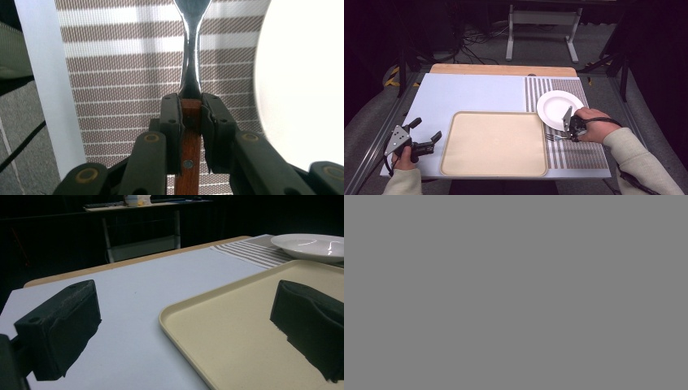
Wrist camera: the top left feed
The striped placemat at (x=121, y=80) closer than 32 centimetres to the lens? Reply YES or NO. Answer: YES
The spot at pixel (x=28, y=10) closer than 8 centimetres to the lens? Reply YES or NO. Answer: NO
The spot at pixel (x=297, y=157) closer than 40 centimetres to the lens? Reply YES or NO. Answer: YES
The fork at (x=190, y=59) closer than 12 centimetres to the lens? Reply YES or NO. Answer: YES
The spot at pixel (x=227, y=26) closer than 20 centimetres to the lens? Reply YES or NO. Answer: YES
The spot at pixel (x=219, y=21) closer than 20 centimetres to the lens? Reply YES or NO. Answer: YES
